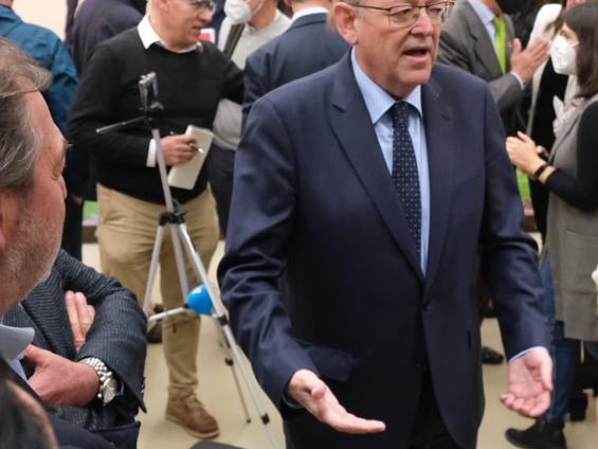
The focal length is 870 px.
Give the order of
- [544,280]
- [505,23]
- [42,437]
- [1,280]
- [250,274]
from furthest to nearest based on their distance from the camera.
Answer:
[505,23] → [544,280] → [250,274] → [1,280] → [42,437]

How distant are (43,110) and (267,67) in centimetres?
226

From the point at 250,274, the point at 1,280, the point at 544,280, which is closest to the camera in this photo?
the point at 1,280

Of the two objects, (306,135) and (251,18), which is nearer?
(306,135)

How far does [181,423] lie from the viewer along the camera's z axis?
3.60 metres

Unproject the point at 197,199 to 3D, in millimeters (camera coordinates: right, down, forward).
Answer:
(-415, -102, 3660)

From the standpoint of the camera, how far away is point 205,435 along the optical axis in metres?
3.51

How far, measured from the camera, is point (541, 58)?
11.9 feet

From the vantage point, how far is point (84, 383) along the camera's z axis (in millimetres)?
1378

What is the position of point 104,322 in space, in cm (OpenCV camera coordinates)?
(-34, 17, 156)

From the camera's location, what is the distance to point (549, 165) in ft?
9.70

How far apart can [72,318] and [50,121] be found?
459 mm

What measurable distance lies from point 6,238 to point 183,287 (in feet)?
7.72

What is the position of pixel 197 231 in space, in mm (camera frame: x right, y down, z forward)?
(-421, 29, 3703)

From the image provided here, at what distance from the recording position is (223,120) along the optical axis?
3.61m

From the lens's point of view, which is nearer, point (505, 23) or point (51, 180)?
point (51, 180)

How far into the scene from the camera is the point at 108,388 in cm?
145

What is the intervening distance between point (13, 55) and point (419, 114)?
0.93 metres

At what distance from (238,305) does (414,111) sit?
56 cm

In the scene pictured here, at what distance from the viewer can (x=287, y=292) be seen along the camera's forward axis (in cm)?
199

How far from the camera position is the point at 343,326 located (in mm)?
1848

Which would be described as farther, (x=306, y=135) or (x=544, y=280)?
(x=544, y=280)

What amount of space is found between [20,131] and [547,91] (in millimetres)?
2778
